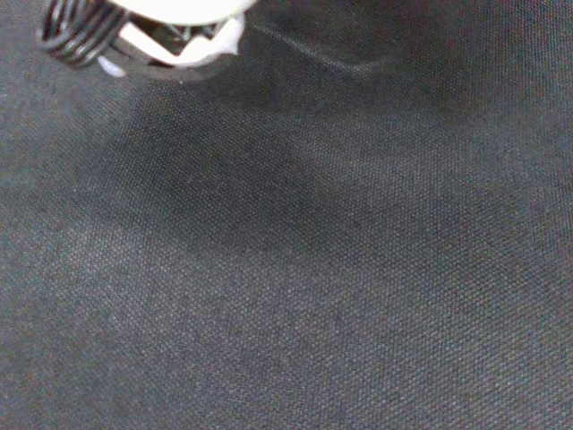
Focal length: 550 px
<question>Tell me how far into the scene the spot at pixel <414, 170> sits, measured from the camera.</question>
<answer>4.8 in</answer>
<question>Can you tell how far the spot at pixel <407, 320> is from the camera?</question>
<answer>4.2 in</answer>
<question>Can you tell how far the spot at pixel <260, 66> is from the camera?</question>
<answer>5.3 in</answer>
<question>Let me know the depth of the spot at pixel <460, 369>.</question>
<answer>4.1 in</answer>
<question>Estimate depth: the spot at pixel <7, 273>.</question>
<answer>4.5 in</answer>
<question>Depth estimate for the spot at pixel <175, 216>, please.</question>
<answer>4.7 in</answer>
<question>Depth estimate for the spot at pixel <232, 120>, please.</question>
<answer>5.1 in</answer>
